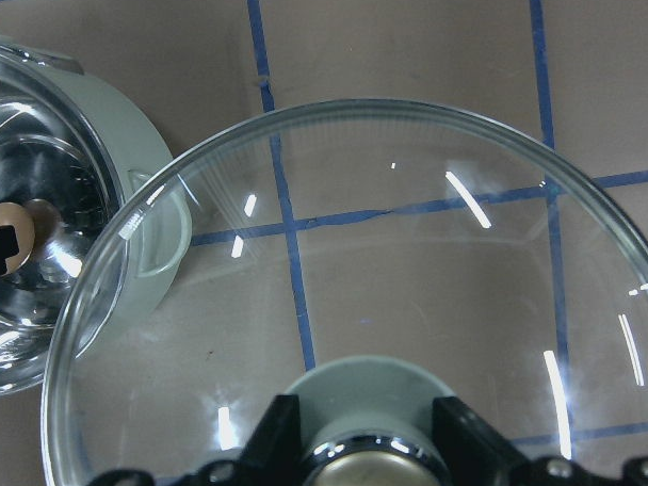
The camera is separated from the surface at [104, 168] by 12.6 in.
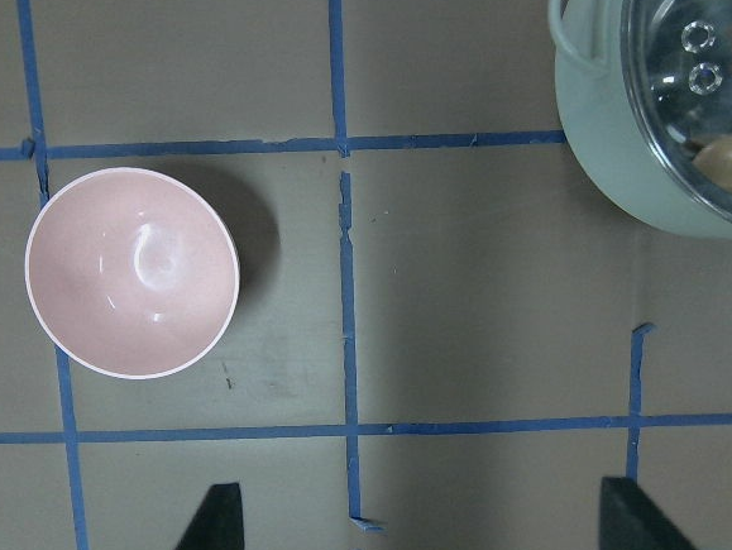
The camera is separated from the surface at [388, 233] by 18.6 in.
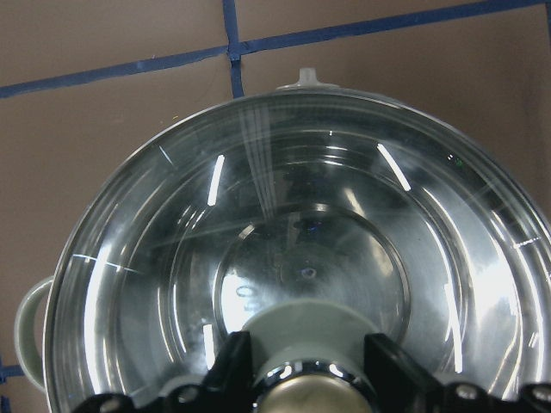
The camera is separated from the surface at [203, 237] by 9.5 in.
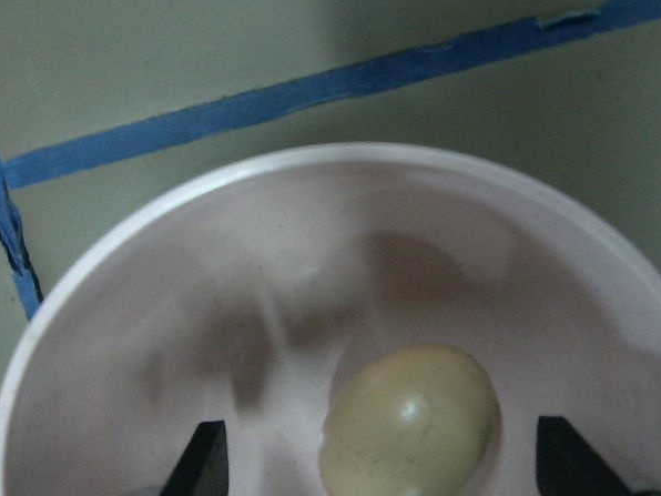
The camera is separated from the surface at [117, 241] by 4.4 in.
